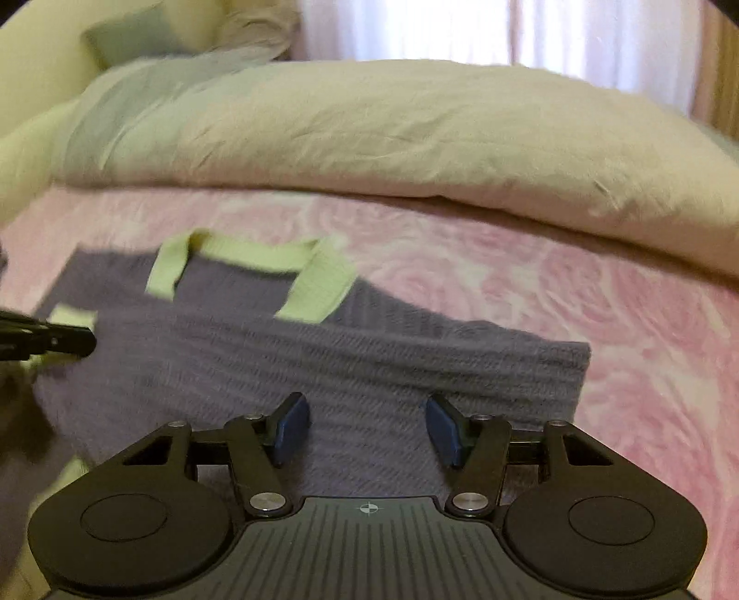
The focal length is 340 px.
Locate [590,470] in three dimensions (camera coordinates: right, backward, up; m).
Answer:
(0.049, -0.055, -0.034)

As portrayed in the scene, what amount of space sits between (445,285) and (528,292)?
0.182 feet

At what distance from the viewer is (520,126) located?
226 millimetres

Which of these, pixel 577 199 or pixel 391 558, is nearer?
pixel 391 558

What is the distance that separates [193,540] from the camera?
40 millimetres

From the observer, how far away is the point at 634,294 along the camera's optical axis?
0.639ft

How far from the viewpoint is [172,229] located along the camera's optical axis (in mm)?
316

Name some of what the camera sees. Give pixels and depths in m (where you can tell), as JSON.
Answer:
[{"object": "purple sweater", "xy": [324, 369]}, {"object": "pink rose-patterned bedspread", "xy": [624, 323], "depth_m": 0.175}]

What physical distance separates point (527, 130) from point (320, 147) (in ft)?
0.653

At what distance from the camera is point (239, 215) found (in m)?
0.313

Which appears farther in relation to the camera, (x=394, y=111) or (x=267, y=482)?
(x=394, y=111)

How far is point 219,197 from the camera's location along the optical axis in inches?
13.97

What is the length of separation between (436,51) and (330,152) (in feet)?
3.815

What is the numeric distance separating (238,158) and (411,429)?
36.9 cm

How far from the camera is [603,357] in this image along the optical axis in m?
0.160

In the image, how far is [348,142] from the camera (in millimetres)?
302

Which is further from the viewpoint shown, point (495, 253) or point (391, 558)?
point (495, 253)

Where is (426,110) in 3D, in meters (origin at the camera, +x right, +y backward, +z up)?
(0.057, -0.270, 0.186)
